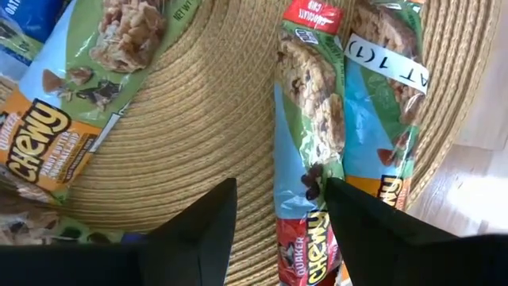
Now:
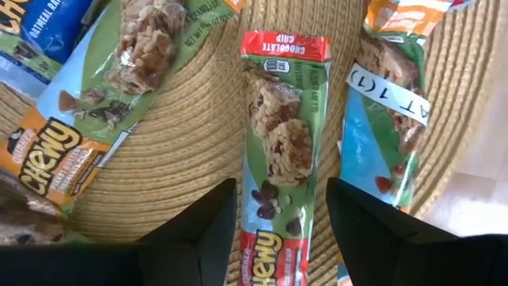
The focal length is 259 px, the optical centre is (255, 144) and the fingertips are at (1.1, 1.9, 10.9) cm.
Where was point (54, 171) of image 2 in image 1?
[43, 156]
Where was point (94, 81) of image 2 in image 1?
[79, 59]
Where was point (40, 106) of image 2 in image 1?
[22, 88]
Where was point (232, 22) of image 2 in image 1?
out of view
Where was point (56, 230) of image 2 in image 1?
[50, 217]
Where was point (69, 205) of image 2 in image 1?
[62, 192]
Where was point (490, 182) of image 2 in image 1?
[487, 152]
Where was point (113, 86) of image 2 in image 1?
[99, 65]
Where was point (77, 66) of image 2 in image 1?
[59, 43]
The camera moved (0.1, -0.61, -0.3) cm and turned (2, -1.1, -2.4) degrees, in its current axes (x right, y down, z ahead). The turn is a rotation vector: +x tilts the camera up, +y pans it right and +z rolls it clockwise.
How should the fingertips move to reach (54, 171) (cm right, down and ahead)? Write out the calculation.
Match in image 1: (43, 156)
Lens distortion: small
Without the rotation = (43, 156) rotated by (-2, 1.1, 2.4) degrees = (50, 156)
Disparity in y = 156 - 171 = -15 px
Pixels from centre = 156 - 144 = 12 px
Depth = (focal length · move down - pixels from centre · move ahead) / disparity = (259 · (-0.61) - 12 · (-0.3)) / (-15) = (-157.99 - (-3.6)) / (-15) = -154.39 / (-15) = 10.3 cm
Right of the camera = (x - centre x) · depth / focal length = (54 - 255) · 10.3 / 259 = -8.0 cm
Down from the camera = (y - centre y) · depth / focal length = (171 - 144) · 10.3 / 259 = 1.1 cm
From the fingertips = (right, down, depth) - fingertips = (-8.0, 1.1, 10.3) - (1.1, 1.9, 10.9) = (-9.1, -0.8, -0.6) cm
Between the fingers? no
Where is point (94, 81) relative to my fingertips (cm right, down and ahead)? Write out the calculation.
Match in image 1: (79, 59)
Lens distortion: small
Without the rotation = (79, 59) rotated by (-2, 1.1, 2.4) degrees = (91, 63)
Disparity in y = 63 - 81 = -18 px
Pixels from centre = 63 - 144 = -81 px
Depth = (focal length · move down - pixels from centre · move ahead) / disparity = (259 · (-0.61) - (-81) · (-0.3)) / (-18) = (-157.99 - 24.3) / (-18) = -182.29 / (-18) = 10.1 cm
Right of the camera = (x - centre x) · depth / focal length = (94 - 255) · 10.1 / 259 = -6.3 cm
Down from the camera = (y - centre y) · depth / focal length = (81 - 144) · 10.1 / 259 = -2.5 cm
From the fingertips = (right, down, depth) - fingertips = (-6.3, -2.5, 10.1) - (1.1, 1.9, 10.9) = (-7.4, -4.4, -0.8) cm
Between the fingers? no
